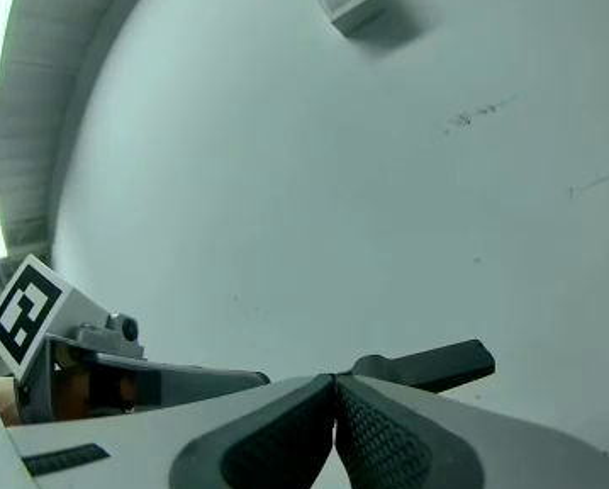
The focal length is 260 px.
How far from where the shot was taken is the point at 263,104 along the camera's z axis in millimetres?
459

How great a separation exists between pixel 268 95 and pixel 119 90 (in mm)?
796

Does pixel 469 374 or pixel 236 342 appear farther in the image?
pixel 236 342

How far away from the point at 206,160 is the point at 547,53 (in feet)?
2.188

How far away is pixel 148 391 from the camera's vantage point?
0.365 feet

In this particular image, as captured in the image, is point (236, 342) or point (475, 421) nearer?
point (475, 421)

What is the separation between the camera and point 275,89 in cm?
43.9

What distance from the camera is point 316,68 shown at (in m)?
0.389

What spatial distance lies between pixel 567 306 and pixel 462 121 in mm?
311

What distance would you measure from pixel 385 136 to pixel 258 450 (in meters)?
0.391

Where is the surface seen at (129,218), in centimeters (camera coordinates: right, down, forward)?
(-64.5, -9.4, 86.4)

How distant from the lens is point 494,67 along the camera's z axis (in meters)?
0.249

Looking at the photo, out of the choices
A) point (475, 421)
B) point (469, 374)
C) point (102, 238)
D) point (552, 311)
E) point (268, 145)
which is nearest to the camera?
point (475, 421)

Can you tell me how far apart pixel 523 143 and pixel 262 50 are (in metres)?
0.491

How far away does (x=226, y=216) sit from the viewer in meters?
0.568

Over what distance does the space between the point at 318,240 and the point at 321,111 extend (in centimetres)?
22.3

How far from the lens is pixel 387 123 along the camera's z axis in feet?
1.144

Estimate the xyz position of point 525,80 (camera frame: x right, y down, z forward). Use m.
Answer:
(0.289, -0.224, 0.231)

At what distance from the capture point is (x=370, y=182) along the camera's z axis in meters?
0.382

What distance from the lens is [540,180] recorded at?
250 millimetres

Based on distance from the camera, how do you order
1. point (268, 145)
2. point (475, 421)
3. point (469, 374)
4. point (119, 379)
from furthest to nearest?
point (268, 145) → point (469, 374) → point (119, 379) → point (475, 421)

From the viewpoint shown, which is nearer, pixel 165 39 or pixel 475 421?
pixel 475 421

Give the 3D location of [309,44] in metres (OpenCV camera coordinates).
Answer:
(0.000, -0.353, 0.386)
